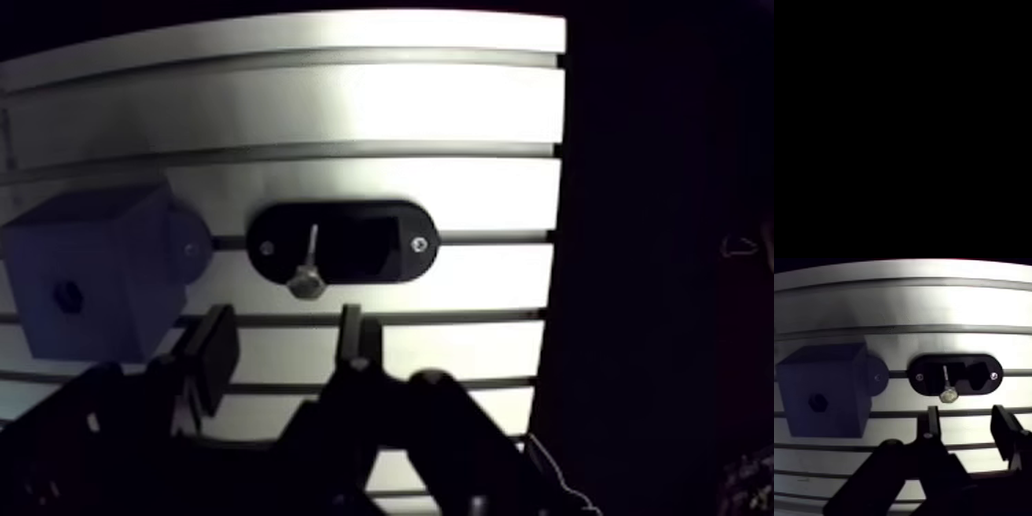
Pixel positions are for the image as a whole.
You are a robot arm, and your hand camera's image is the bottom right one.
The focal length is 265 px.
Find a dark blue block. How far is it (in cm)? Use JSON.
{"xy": [822, 392], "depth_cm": 21.9}
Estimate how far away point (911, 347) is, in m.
0.278
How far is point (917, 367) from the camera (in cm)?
27.6
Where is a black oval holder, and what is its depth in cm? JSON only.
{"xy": [973, 374], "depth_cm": 25.6}
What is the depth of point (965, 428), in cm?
31.8
